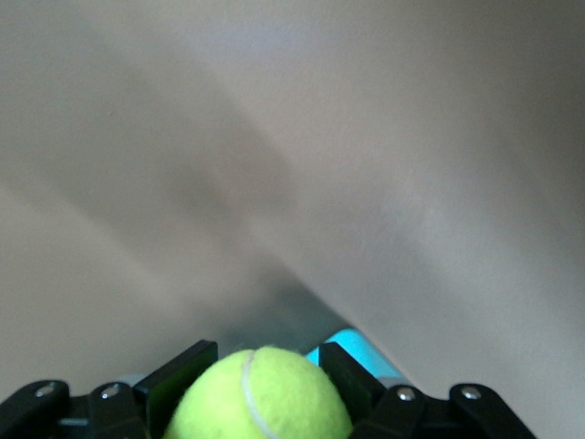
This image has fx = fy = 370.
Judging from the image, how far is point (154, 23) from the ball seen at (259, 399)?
Taking depth into account, point (154, 23) and the ball seen at (259, 399) are 17.8 cm apart.
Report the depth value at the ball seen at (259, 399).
Looking through the camera, the ball seen at (259, 399) is about 10.0 cm away.
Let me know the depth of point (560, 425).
The distance from the camera to point (560, 425) is 30.6 cm.
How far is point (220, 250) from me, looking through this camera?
From the viewpoint of this photo, point (220, 250) is 22.7 cm away.
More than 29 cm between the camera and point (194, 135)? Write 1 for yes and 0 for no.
0
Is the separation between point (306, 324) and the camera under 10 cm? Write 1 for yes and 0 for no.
0
